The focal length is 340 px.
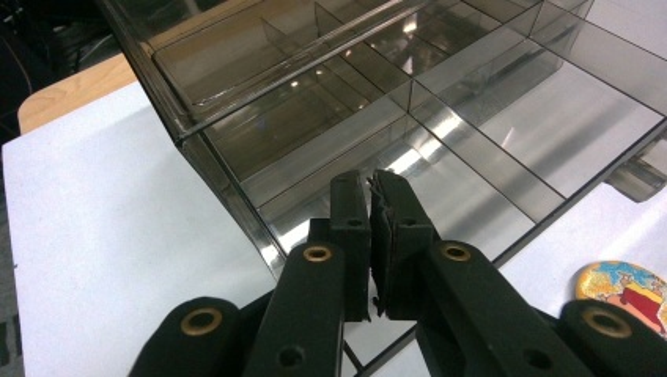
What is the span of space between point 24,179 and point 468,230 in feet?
0.996

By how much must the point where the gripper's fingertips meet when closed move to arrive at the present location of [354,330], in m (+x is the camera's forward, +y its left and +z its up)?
(0.048, 0.000, -0.060)

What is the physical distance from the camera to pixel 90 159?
24.8cm

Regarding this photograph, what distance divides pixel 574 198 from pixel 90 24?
1856 millimetres

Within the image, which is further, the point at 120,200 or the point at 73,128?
the point at 73,128

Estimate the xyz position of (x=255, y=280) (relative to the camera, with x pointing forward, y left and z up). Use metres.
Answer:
(0.182, 0.042, -0.049)

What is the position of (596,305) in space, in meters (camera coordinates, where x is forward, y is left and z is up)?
(0.061, -0.047, -0.021)

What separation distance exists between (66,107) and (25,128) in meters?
0.038

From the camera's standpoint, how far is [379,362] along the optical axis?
15.1 cm

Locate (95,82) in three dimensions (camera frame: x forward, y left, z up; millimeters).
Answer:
(329, 232, 104)

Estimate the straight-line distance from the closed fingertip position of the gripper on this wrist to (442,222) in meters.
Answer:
0.090

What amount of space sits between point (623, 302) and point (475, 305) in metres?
0.139

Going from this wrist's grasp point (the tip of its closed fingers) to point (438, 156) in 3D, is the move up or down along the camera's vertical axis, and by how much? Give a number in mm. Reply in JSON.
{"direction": "up", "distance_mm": 28}

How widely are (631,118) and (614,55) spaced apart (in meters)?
0.061

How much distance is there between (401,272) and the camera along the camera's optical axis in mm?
80

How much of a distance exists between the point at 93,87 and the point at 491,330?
392mm

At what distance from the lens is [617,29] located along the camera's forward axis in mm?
254

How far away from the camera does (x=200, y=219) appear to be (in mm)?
208

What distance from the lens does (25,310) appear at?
0.190 meters

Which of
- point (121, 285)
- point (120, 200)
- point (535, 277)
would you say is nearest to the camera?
point (535, 277)

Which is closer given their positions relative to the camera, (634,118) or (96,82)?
(634,118)

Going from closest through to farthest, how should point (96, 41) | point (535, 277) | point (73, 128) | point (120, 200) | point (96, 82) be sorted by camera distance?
point (535, 277) → point (120, 200) → point (73, 128) → point (96, 82) → point (96, 41)

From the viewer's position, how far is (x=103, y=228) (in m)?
0.213

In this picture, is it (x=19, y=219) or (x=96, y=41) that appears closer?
(x=19, y=219)

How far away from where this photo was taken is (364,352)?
0.155 metres

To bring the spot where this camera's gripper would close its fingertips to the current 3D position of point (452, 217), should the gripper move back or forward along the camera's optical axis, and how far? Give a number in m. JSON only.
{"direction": "forward", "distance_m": 0.074}

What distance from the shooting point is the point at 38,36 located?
3.985 feet
